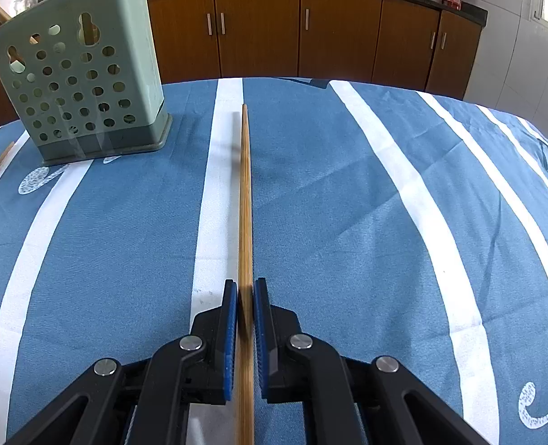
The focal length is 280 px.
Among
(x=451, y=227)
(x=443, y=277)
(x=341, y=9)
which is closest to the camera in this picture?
(x=443, y=277)

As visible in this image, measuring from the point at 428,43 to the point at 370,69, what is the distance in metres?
0.413

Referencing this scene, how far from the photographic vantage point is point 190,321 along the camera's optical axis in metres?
0.119

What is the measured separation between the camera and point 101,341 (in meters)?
0.107

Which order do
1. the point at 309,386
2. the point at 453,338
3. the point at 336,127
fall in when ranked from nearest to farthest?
the point at 309,386 < the point at 453,338 < the point at 336,127

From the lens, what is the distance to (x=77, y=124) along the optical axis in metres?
0.170

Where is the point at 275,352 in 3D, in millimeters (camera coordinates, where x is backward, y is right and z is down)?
(-73, 1, 36)

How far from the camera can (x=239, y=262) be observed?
5.46 inches

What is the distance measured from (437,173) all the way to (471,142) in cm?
11.0

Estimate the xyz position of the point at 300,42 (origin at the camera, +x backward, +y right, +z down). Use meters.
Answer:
(-1.108, 0.143, -0.838)

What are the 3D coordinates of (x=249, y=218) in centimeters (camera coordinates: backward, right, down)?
(-15.5, -1.4, -0.2)

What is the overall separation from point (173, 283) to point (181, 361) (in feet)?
0.237

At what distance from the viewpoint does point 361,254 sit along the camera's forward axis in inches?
5.79

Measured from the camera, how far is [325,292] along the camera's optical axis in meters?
0.132

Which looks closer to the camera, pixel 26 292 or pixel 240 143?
pixel 26 292

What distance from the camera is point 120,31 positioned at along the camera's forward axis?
12.3 centimetres

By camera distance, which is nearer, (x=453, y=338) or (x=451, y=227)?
(x=453, y=338)

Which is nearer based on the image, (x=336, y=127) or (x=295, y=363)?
(x=295, y=363)

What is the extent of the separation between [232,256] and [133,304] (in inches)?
2.26

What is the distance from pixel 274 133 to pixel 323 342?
0.589 ft

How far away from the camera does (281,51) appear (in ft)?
3.716

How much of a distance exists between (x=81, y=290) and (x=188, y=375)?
10.1cm

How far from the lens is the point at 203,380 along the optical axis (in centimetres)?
6.2
